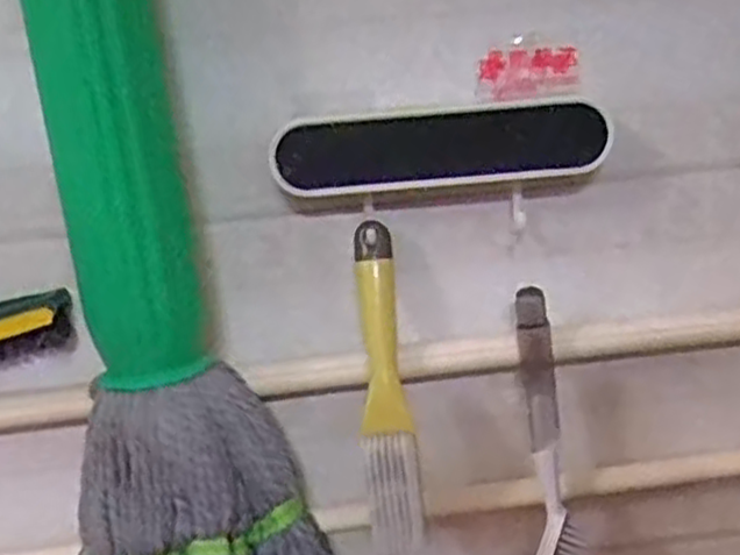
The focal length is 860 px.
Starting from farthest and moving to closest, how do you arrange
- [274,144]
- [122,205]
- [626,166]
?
[626,166]
[274,144]
[122,205]

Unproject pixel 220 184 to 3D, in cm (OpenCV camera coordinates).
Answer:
(-10.5, -6.5, 60.9)

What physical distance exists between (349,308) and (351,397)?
0.070 m

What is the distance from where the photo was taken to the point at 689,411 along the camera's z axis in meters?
0.660

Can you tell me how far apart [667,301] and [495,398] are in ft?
0.494

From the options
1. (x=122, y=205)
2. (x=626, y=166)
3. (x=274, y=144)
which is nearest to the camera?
(x=122, y=205)

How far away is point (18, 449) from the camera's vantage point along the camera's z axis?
2.103 feet

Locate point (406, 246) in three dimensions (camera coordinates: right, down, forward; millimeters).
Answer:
(26, -22, 609)

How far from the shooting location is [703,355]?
0.652 metres

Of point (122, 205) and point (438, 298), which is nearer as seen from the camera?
point (122, 205)

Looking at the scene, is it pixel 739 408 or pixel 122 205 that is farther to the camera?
pixel 739 408

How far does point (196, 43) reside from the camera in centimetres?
58.2

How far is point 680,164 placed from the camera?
626 millimetres

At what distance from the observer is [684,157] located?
623 mm

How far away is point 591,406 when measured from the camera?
2.129 ft

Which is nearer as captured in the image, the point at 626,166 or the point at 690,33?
the point at 690,33

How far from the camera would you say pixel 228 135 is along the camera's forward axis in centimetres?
60.2

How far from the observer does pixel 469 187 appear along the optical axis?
0.589 meters

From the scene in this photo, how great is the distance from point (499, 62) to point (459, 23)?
4.1 centimetres

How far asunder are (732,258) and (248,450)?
1.235 feet

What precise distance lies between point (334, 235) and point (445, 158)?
0.319ft

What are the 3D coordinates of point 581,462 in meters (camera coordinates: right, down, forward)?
(0.159, 0.139, 0.642)

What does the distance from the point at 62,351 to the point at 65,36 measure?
0.775 feet
